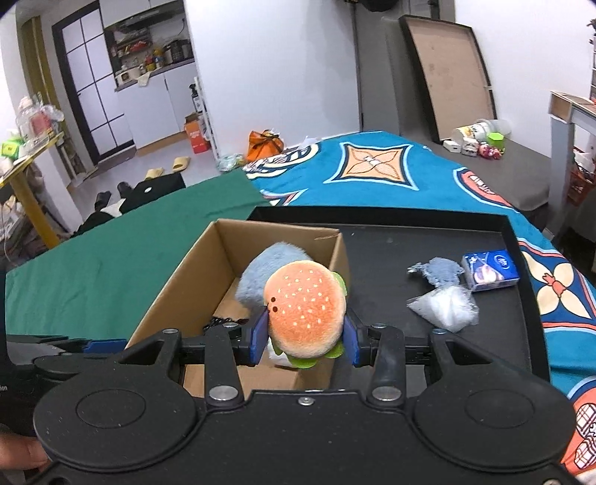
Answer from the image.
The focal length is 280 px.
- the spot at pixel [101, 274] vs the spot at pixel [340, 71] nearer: The spot at pixel [101, 274].
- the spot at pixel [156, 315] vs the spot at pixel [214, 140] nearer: The spot at pixel [156, 315].
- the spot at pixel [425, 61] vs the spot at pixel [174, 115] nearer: The spot at pixel [425, 61].
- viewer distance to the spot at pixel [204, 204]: 541 millimetres.
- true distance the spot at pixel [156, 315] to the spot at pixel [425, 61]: 868 millimetres.
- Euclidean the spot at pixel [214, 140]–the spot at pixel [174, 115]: 999 millimetres.
